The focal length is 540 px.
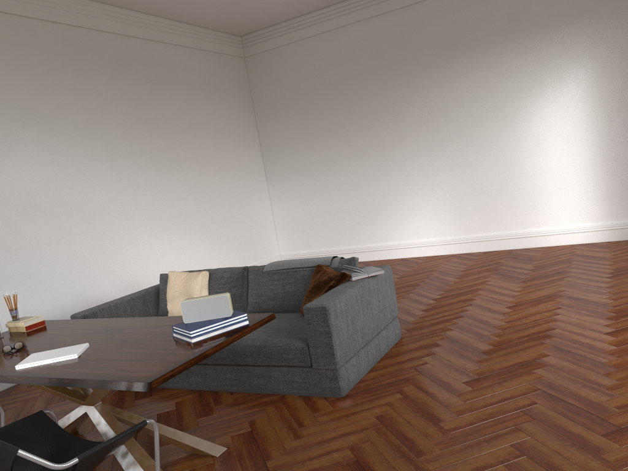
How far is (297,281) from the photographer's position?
4.68m

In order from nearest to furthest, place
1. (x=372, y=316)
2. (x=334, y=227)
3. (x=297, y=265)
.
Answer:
(x=372, y=316)
(x=297, y=265)
(x=334, y=227)

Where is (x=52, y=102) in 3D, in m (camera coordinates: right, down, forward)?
(-2.86, -1.58, 5.94)

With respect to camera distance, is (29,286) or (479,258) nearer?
(29,286)

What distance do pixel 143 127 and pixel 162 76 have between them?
887 millimetres

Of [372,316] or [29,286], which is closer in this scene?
[372,316]

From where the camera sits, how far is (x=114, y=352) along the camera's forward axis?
9.51 ft

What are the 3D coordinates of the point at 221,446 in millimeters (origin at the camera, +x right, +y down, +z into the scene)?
(-550, 1181, 3221)

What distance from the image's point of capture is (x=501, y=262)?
275 inches

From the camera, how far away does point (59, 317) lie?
19.0 ft

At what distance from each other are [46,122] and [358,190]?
4595 millimetres

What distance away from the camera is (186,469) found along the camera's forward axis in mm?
3055

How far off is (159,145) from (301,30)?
3052 mm

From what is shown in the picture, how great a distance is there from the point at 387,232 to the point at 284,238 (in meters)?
1.93

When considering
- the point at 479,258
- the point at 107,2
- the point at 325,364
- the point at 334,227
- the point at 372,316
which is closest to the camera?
the point at 325,364

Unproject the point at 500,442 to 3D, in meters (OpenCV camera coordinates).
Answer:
(0.95, 1.00, 2.78)

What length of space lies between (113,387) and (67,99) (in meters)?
4.74

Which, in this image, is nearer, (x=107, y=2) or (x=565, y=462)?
(x=565, y=462)

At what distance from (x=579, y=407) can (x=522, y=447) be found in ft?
1.74

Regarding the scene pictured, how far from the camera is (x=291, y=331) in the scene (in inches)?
159

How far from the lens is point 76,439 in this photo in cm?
261

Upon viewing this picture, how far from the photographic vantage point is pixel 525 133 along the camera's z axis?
7.38m

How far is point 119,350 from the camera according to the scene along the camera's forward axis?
2.92 m
